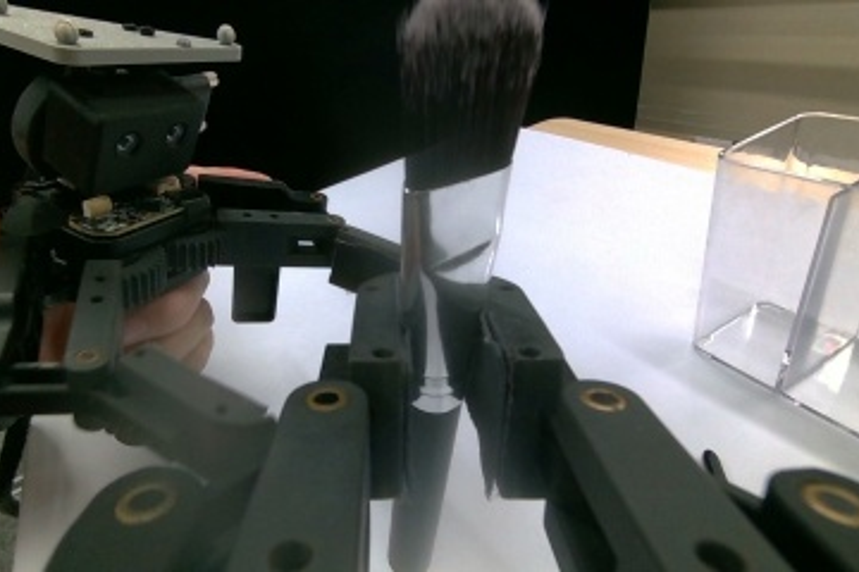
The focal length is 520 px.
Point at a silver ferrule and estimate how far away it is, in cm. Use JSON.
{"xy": [452, 215], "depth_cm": 6.8}
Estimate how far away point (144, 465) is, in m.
0.261
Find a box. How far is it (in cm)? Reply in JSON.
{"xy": [798, 308], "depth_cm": 19.9}
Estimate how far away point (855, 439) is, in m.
0.201
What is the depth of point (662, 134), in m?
1.541
